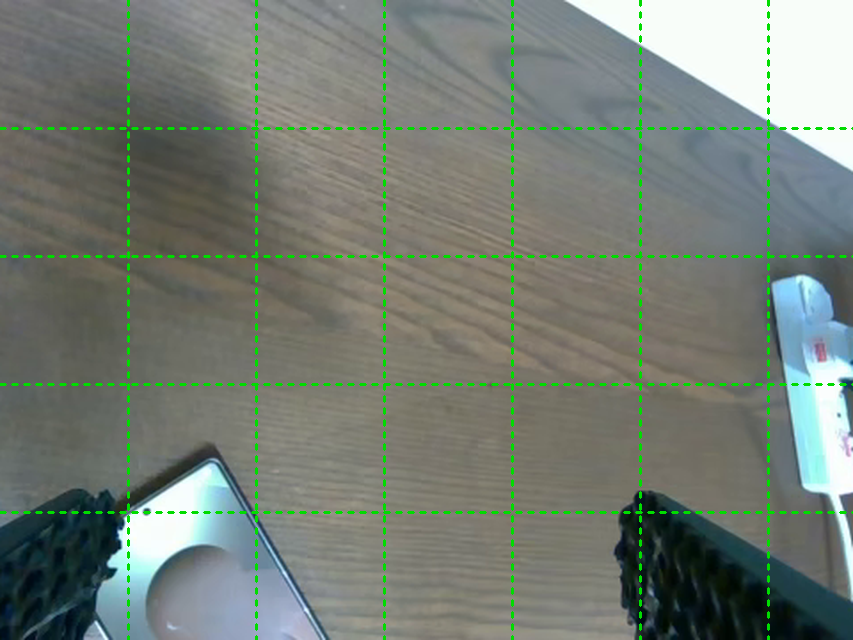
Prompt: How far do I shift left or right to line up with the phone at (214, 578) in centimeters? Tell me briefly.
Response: That's 7 centimeters to the left.

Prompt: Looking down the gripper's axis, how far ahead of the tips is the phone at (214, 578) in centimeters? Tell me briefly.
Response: Approx. 12 centimeters.

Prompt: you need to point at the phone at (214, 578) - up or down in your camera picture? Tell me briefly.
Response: Down, in the image.

